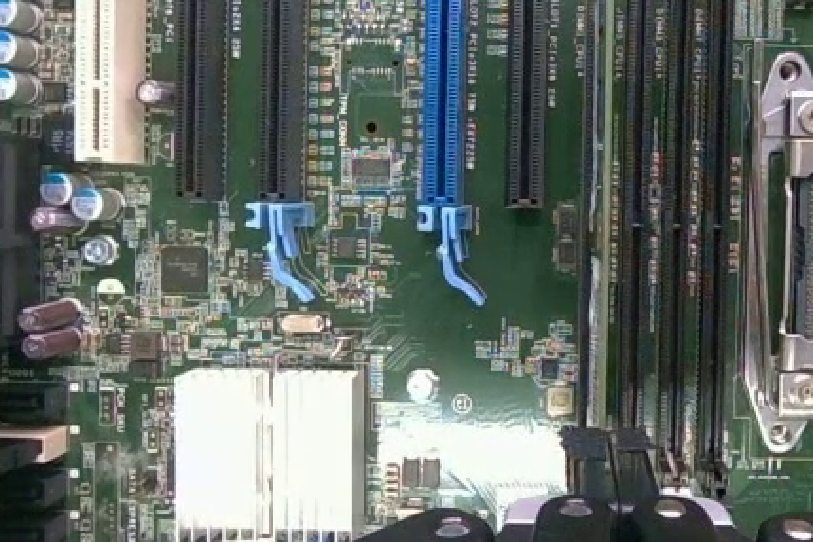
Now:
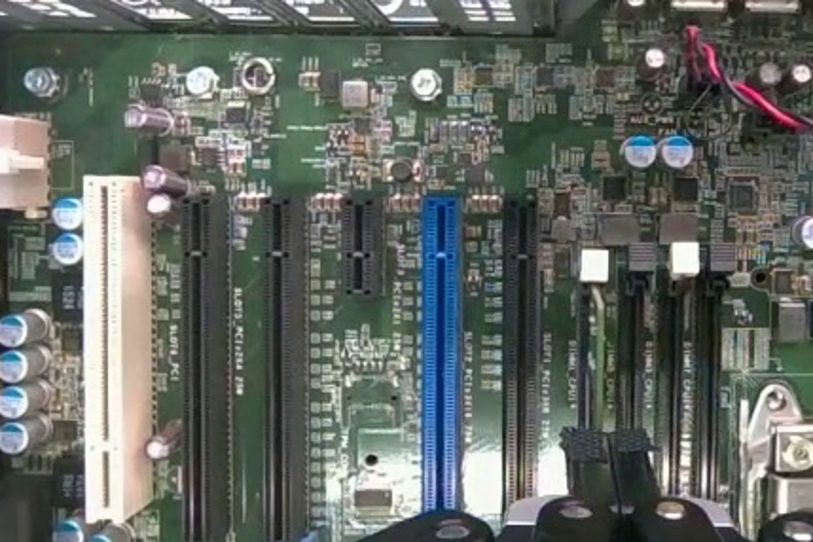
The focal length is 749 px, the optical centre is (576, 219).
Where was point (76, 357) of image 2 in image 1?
[68, 12]
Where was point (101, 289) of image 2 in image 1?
out of view
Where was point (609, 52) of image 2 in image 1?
out of view
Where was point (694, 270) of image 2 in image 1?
out of view
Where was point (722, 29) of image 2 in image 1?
out of view
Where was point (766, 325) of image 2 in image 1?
out of view
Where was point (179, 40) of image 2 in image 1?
out of view
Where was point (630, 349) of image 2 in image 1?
[640, 17]
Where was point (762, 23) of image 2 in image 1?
out of view
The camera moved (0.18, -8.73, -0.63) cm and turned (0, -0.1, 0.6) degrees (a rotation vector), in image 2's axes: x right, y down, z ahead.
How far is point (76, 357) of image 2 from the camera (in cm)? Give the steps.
Match in image 1: (68, 12)
Lens distortion: small
Without the rotation = (68, 12) rotated by (0, 0.1, -0.6) degrees = (68, 18)
Shift in y = 18 - 357 = -339 px
Pixels from centre = 18 - 219 = -201 px
Depth = (focal length · move down - pixels from centre · move ahead) / shift = (749 · (-8.73) - (-201) · (-0.63)) / (-339) = (-6538.77 - 126.63) / (-339) = -6665.4 / (-339) = 19.7 cm
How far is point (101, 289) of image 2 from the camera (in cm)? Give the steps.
Match in image 1: out of view, so can't triangulate
Depth ≈ 18.2 cm
